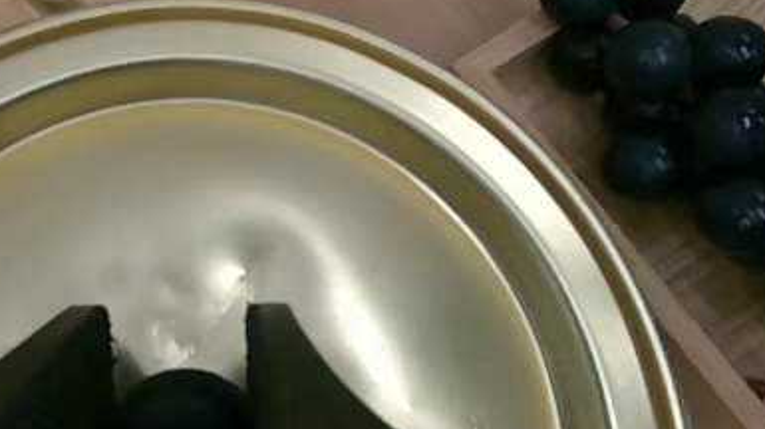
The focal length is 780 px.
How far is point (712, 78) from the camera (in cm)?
19.8
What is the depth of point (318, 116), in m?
0.157
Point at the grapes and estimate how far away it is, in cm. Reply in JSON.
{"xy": [712, 151], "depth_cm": 18.8}
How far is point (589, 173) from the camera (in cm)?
22.4
